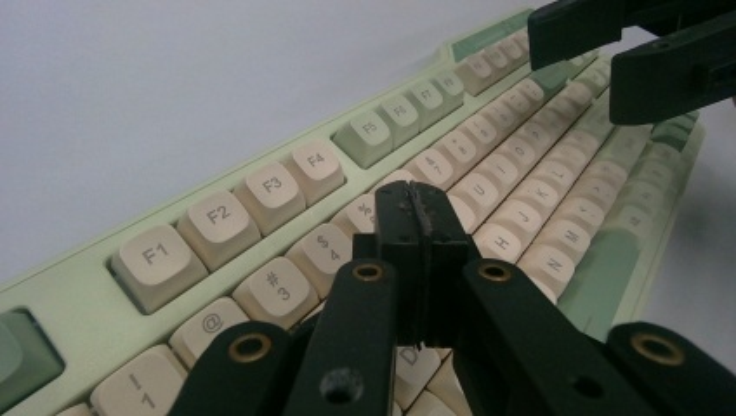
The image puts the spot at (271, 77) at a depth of 0.211 metres.
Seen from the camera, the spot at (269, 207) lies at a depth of 0.113 metres.
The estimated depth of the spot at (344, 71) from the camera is 0.230 metres.
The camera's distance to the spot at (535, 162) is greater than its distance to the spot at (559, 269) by 0.038 metres.
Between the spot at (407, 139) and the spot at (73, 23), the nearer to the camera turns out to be the spot at (407, 139).
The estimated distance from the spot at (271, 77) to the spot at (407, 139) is 0.099 metres.
